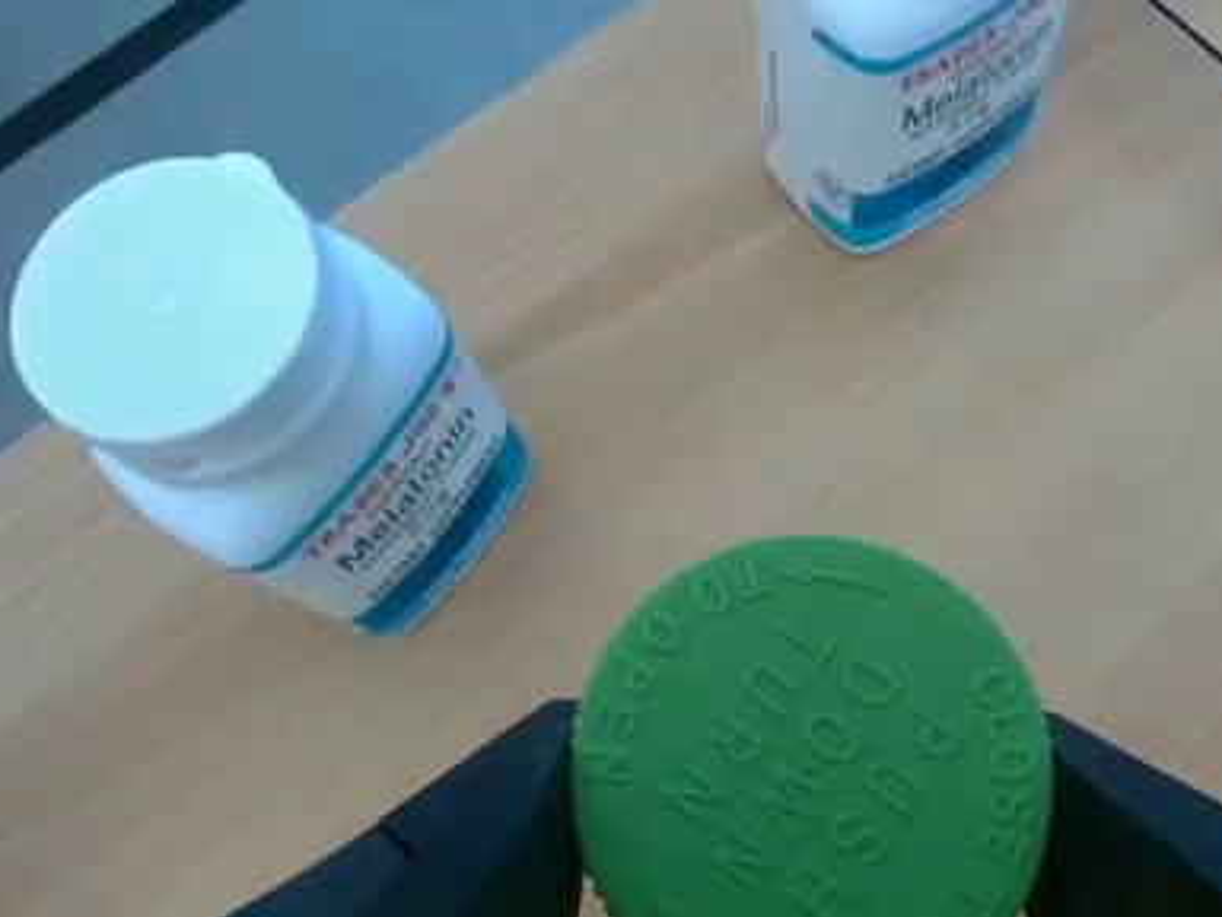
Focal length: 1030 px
### If this photo were printed on thin paper and viewed from the front, which side would the white cap at (182,307) be on, left or right?
left

### Were the photo reflected across its vertical midline, where would the blue-capped bottle at (252,367) end up, right or left?
right

